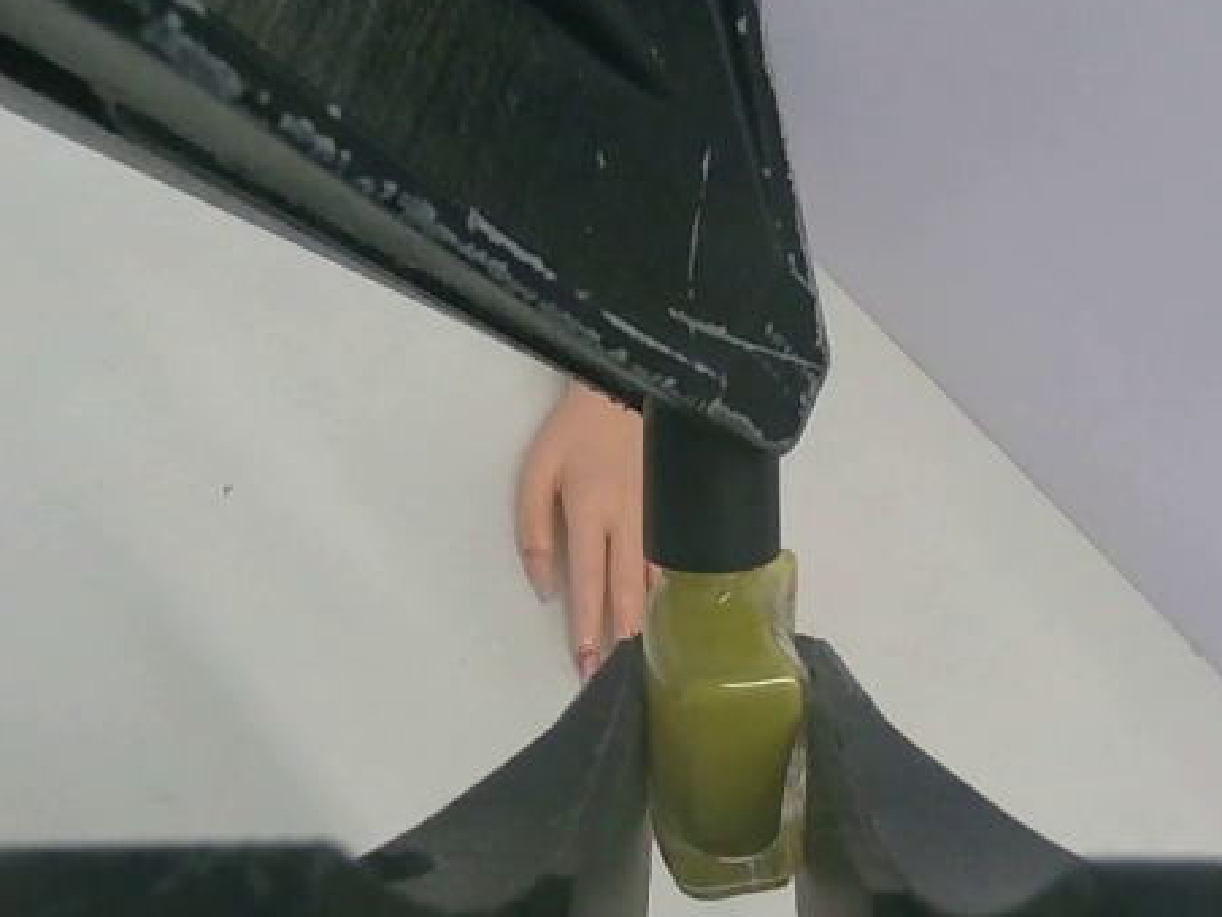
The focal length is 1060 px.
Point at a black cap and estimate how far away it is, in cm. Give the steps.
Position in the image: (709, 480)
Endpoints: (712, 426), (712, 572)
Size in pixels = 572 - 426 = 146 px
Actual size ≈ 1.6 cm
Depth = focal length * actual size / size in pixels = 1060 * 1.6 / 146 = 11.6 cm
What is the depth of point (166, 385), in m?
0.499
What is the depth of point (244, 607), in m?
0.460
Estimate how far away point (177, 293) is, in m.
0.528
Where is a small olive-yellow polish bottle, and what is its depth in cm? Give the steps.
Position in the image: (725, 683)
Endpoints: (719, 435), (730, 894)
Size in pixels = sqrt((730 - 719)^2 + (894 - 435)^2) = 459 px
Actual size ≈ 5.2 cm
Depth = focal length * actual size / size in pixels = 1060 * 5.2 / 459 = 12.0 cm
